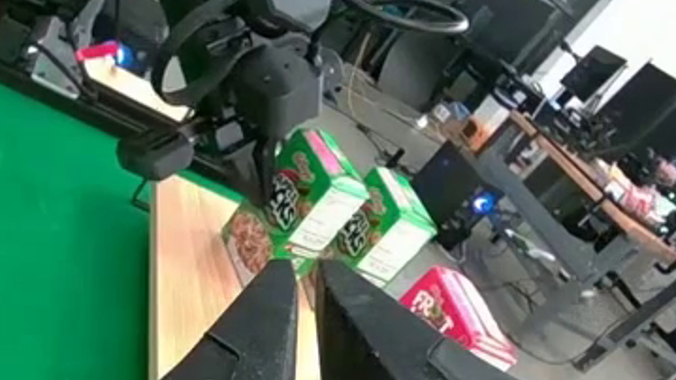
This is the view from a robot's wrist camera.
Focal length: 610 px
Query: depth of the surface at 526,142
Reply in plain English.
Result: It's roughly 3.85 m from the lens.
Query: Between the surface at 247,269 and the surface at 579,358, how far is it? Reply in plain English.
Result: approx 3.42 m
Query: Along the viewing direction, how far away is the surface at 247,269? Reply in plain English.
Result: Maybe 0.50 m.
